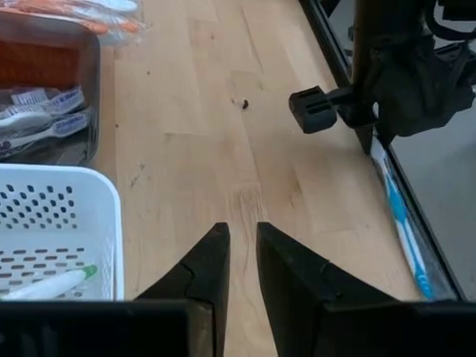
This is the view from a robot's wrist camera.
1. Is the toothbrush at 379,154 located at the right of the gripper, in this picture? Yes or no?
yes
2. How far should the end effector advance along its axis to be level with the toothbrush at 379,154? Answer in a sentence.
Measured along the approach axis, the fingertips are short of the toothbrush at 379,154 by 0.260 m.
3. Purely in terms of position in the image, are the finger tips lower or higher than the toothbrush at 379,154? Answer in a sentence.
In the image, the finger tips appear lower than the toothbrush at 379,154.
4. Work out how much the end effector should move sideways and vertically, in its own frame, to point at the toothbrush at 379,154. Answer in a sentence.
Aligning the claw with the toothbrush at 379,154 in the gripper frame takes 0.184 m right and 0.047 m down.
